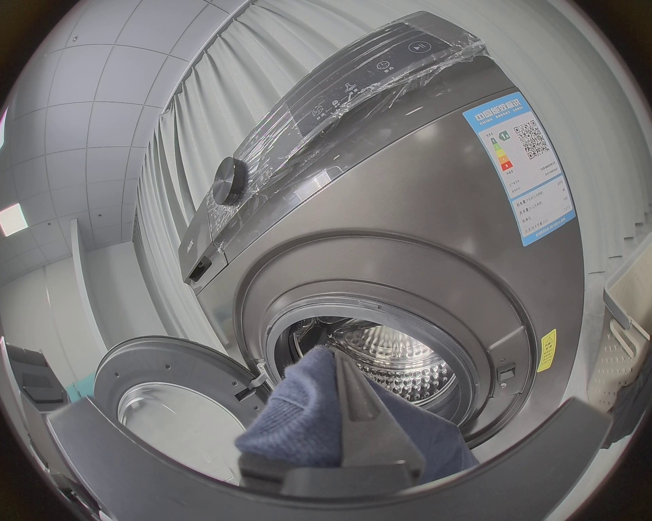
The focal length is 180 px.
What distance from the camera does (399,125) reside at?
0.109 metres

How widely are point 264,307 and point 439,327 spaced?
0.228 m

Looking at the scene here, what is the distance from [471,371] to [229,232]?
13.17 inches

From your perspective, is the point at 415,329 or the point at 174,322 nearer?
the point at 415,329

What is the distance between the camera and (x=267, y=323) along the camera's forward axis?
256 mm

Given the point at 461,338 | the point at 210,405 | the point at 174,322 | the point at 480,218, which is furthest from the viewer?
the point at 174,322

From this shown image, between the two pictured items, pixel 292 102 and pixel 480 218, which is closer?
pixel 480 218

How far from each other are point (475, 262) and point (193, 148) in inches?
66.36

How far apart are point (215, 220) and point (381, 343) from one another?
53.6cm

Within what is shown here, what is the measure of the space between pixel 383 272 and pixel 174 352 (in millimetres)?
373

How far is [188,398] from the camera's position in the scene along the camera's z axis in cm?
22.1

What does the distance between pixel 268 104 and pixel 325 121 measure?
977mm

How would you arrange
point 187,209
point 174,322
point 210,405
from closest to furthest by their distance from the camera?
point 210,405, point 187,209, point 174,322

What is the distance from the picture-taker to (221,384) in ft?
0.839

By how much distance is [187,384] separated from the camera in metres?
0.229

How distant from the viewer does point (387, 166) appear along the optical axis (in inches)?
4.85

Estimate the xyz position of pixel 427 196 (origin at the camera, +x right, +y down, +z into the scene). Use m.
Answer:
(0.076, -0.048, 0.118)

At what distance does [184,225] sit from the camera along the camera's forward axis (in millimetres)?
1123

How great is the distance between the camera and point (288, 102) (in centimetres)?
14.4

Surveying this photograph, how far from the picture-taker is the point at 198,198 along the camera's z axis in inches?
41.89

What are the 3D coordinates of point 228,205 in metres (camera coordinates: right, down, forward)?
(-0.121, -0.068, 0.196)

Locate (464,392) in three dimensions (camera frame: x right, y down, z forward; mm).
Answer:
(161, 156, 141)

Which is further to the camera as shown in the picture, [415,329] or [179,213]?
[179,213]
